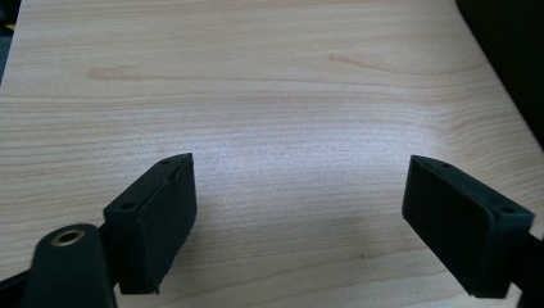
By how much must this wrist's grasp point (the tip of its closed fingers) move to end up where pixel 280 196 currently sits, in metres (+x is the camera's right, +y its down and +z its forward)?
(-0.006, 0.010, 0.001)

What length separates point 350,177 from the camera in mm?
121

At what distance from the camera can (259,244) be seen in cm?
10.7

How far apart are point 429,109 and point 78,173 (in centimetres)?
16.1

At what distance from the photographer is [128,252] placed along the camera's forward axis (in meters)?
0.064

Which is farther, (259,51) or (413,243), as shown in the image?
(259,51)

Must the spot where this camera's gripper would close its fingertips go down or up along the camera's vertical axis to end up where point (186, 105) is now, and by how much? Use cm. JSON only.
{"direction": "up", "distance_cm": 3.0}

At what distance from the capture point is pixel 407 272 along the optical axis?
108 mm

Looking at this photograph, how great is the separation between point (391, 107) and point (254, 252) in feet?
0.308

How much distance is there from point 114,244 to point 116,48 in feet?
0.361

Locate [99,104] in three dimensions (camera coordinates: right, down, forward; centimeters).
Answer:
(-7.7, -2.2, 12.4)

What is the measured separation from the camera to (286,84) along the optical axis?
0.445ft

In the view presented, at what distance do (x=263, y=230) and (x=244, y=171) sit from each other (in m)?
0.026

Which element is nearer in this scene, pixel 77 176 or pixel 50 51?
pixel 77 176

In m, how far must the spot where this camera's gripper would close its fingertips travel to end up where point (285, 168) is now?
0.007

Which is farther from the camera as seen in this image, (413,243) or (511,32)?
(511,32)

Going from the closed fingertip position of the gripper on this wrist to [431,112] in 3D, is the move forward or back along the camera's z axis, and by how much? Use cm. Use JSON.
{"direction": "forward", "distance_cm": 2.4}

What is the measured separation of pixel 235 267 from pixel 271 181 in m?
0.036

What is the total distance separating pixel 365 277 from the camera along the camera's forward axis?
106mm

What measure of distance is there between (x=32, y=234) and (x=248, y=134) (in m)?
0.090

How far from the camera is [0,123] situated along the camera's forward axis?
117 millimetres

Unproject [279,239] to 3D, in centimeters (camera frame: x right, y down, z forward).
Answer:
(0.3, 3.3, 10.9)

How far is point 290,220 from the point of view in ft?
0.367

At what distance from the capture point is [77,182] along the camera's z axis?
110 mm

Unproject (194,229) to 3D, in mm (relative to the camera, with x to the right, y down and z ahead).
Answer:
(-30, 29, 108)
